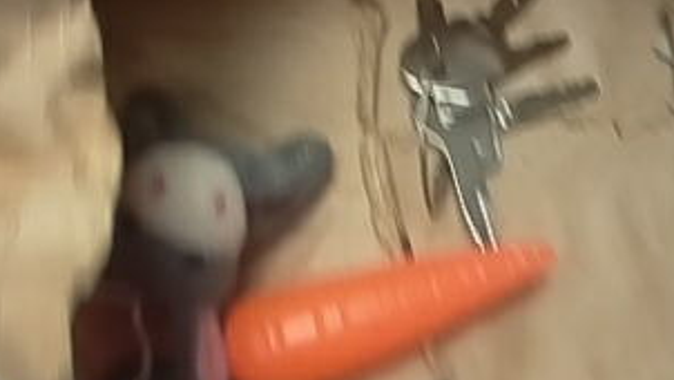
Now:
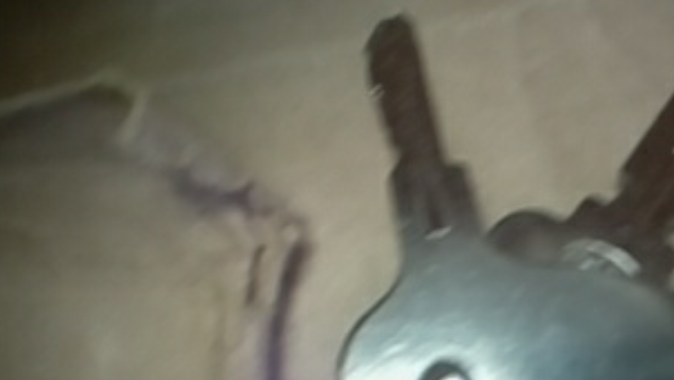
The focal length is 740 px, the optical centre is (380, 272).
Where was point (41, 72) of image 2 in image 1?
out of view
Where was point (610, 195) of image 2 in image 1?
[488, 15]
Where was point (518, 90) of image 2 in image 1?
out of view
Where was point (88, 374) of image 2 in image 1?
[317, 59]
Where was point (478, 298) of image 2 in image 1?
[442, 43]
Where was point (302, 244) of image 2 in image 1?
[386, 22]
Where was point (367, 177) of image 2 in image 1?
[408, 2]
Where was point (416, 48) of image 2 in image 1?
out of view
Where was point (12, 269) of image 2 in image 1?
[291, 24]
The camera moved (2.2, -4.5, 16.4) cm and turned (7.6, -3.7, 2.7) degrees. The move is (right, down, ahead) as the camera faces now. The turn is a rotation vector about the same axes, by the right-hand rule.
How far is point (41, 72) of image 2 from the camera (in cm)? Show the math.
In image 1: out of view, so can't triangulate
Estimated depth ≈ 7.8 cm
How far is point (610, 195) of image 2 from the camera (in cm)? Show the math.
In image 1: (488, 15)
Lens distortion: small
With the camera's turn undone = (488, 15) rotated by (-7.6, 3.7, -2.7) degrees = (523, 113)
Disparity in x = 523 − 610 = -87 px
Pixels from centre = 523 − 380 = 143 px
Depth = (focal length × move right − pixels from centre × move ahead) / disparity = (740 × 2.2 − 143 × 16.4) / (-87) = (1628 − 2345.2) / (-87) = -717.2 / (-87) = 8.2 cm
